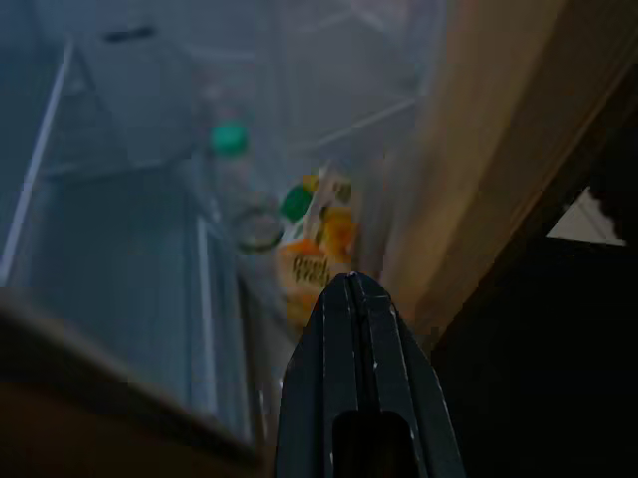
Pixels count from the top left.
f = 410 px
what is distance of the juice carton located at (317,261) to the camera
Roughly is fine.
Approximately 0.35 m.
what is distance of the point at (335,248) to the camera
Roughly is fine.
Approximately 0.34 m.
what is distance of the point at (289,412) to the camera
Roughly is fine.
Approximately 0.07 m.
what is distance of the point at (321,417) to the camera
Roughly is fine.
Approximately 0.07 m.
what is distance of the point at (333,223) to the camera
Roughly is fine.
Approximately 0.33 m.
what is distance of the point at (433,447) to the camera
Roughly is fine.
Approximately 0.06 m.
